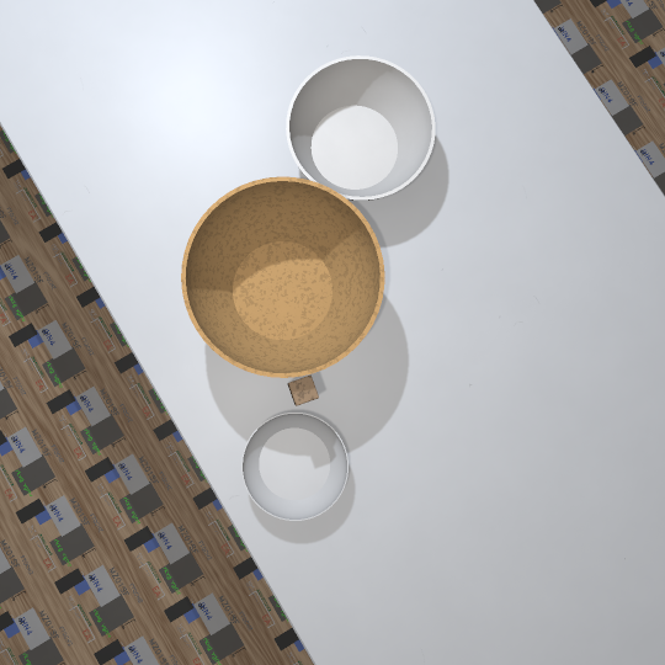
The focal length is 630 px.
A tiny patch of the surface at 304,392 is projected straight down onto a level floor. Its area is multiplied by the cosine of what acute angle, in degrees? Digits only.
0
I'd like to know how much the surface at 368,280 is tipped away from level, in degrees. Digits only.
72
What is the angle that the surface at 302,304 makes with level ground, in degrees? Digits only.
0
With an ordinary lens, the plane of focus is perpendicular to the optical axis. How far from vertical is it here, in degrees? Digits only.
83
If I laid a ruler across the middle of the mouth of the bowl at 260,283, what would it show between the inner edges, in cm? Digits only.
16.8
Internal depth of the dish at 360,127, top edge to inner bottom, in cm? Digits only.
4.9
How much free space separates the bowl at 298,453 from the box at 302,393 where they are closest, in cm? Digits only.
0.7
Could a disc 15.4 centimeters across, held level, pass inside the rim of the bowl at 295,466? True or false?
false
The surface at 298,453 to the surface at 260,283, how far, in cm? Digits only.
17.0
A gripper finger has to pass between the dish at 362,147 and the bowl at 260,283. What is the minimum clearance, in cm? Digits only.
1.2
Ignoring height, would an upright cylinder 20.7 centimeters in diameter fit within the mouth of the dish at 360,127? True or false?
false
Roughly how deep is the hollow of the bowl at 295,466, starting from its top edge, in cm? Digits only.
1.9
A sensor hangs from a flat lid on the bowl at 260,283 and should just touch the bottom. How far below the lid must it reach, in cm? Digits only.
8.0
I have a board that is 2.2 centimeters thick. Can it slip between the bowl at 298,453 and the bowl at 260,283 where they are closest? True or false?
true
